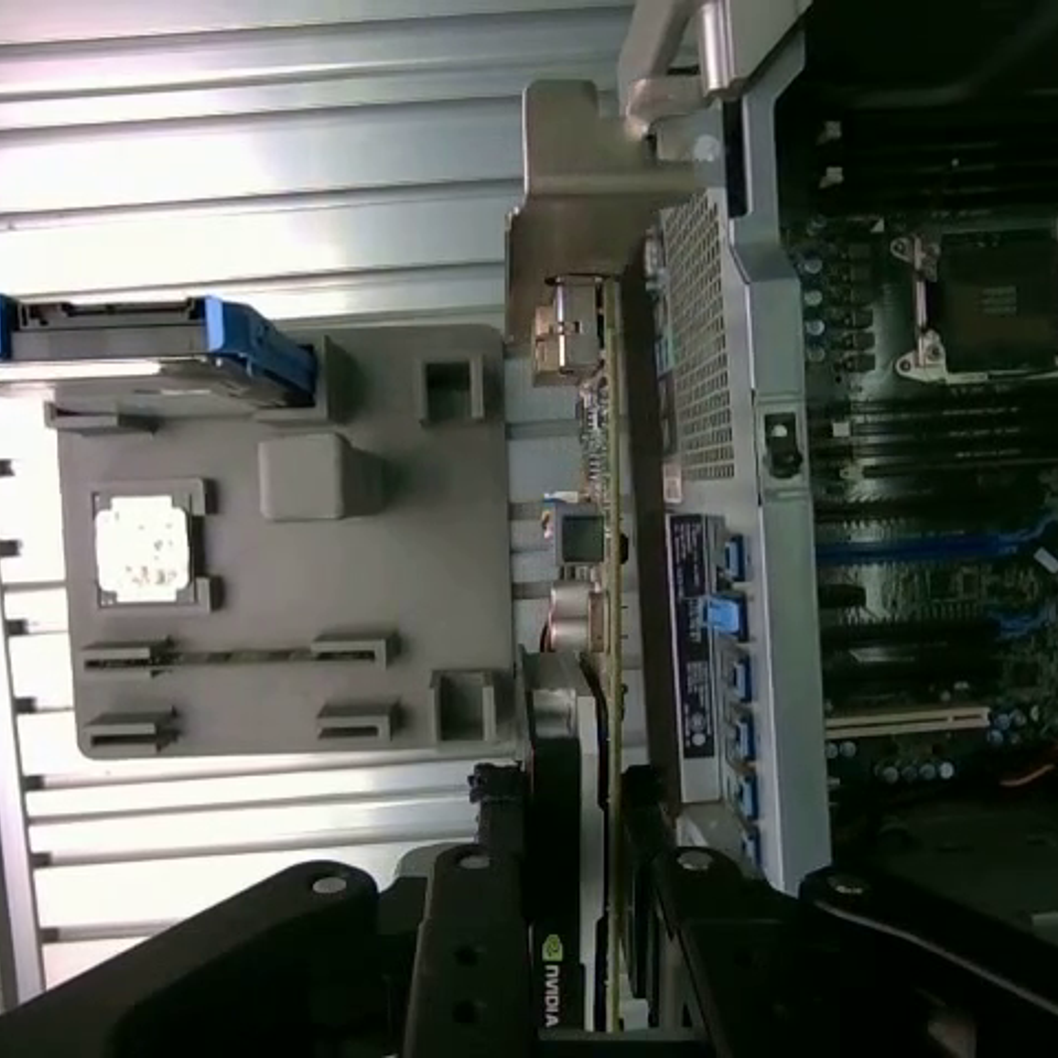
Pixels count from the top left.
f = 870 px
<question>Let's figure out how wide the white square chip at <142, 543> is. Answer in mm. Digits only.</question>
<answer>45</answer>
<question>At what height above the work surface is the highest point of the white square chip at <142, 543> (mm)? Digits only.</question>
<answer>23</answer>
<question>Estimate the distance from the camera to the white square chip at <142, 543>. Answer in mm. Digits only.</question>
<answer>411</answer>
